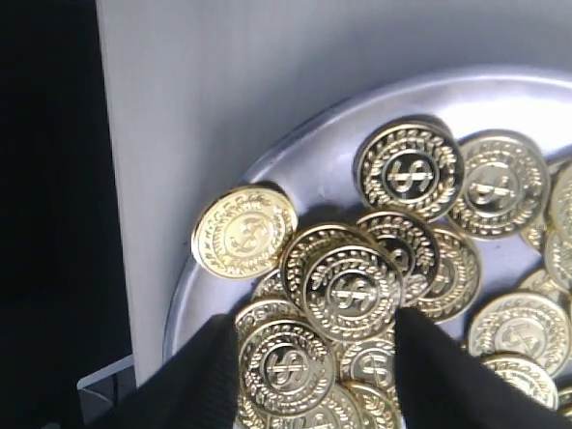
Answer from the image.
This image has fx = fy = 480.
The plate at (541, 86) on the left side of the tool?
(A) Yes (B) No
B
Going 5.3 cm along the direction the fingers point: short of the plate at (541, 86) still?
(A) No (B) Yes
A
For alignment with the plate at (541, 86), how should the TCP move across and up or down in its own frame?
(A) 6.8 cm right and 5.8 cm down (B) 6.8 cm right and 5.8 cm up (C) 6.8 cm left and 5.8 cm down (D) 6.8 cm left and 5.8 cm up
B
